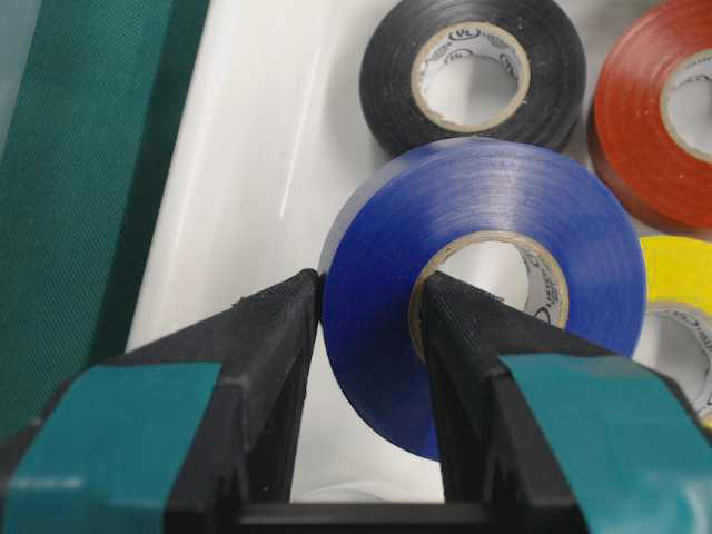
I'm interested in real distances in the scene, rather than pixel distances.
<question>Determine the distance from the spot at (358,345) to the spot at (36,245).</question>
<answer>about 165 mm</answer>
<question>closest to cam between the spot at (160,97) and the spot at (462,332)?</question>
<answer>the spot at (462,332)</answer>
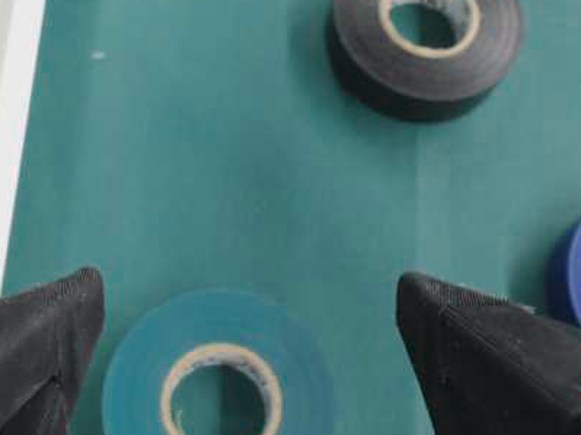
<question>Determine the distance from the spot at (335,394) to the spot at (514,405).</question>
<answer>about 176 mm</answer>
